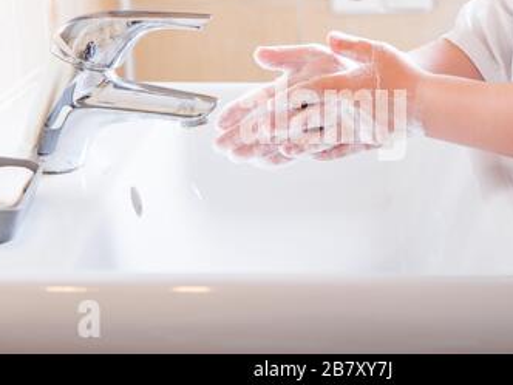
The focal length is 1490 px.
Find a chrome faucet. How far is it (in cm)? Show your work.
Position in the image: (108, 87)
Edges: (39, 155), (204, 14)
Span in pixels = sqrt((204 - 39)^2 + (155 - 14)^2) = 217 px
Actual span: about 15.0 cm
Depth = focal length * actual span / span in pixels = 1490 * 15.0 / 217 = 103.0 cm
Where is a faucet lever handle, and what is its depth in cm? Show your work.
Position in the image: (115, 36)
Edges: (53, 51), (210, 16)
Span in pixels = sqrt((210 - 53)^2 + (51 - 16)^2) = 161 px
Actual span: about 11.1 cm
Depth = focal length * actual span / span in pixels = 1490 * 11.1 / 161 = 102.7 cm
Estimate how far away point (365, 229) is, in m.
1.124
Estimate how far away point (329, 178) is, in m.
1.156
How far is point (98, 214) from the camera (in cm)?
98.2
